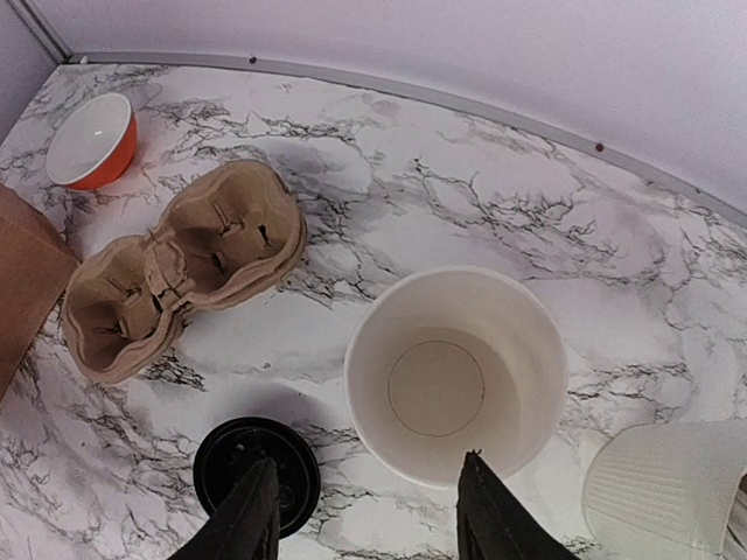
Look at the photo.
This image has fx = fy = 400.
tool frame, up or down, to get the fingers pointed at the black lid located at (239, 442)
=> Down.
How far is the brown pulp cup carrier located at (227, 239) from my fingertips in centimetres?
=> 26.6 centimeters.
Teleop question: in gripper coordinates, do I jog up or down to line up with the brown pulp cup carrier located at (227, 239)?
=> Down.
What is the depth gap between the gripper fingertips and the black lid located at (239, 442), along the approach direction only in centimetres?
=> 12.5 centimeters.
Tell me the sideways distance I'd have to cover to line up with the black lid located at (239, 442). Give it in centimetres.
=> Left: 9.0 centimeters.
